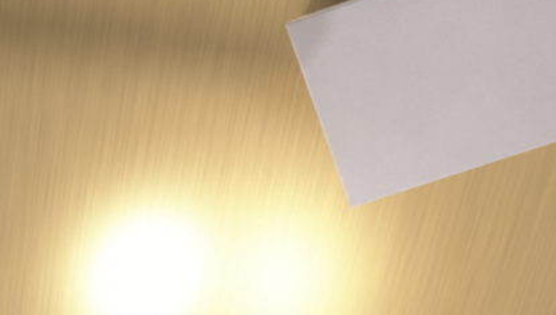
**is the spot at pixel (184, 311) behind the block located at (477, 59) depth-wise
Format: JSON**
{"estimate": true}

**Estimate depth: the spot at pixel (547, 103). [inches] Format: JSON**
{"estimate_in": 7.0}

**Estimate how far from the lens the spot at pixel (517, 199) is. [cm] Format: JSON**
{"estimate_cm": 24.5}

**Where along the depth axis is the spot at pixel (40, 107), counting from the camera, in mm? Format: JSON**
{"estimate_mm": 256}

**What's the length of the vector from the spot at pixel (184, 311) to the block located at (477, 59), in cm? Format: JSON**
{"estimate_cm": 16.1}

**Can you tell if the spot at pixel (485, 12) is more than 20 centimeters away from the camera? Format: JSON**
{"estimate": false}

